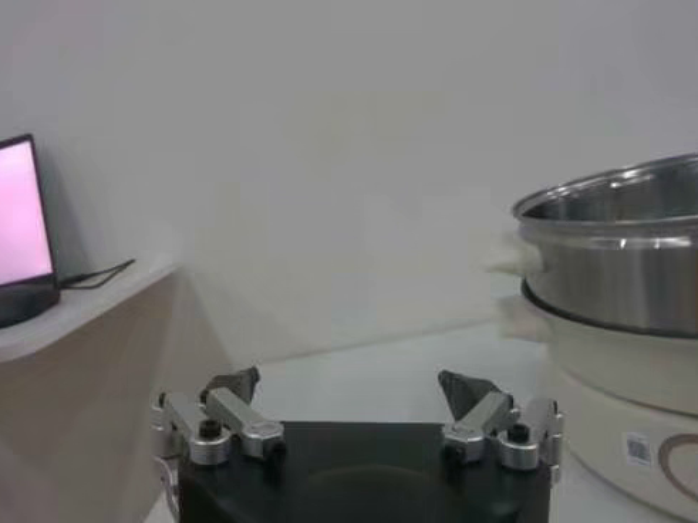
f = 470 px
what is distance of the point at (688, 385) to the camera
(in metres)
Its depth is about 0.297 m.
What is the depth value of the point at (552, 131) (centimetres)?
It's about 67.5 cm away.
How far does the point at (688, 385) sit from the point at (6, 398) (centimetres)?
It comes to 105.1 cm.
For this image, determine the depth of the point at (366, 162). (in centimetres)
It's 70.7 cm away.
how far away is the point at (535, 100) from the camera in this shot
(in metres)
The depth is 0.667 m.
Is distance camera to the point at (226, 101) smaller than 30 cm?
Nope
